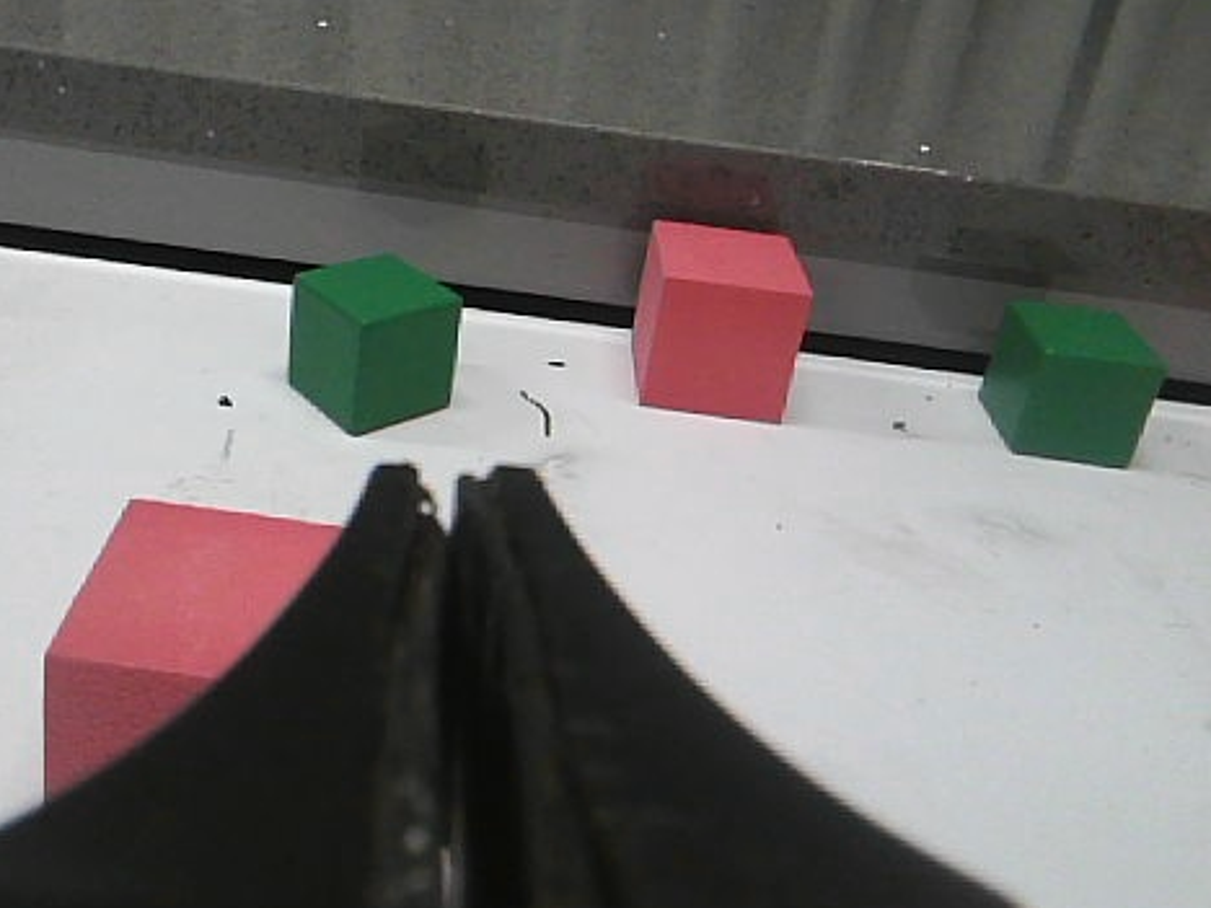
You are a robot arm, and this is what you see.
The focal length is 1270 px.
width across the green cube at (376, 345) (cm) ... 6.5
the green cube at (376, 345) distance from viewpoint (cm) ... 46.8
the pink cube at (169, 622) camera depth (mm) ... 289
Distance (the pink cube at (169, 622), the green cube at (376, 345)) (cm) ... 18.9
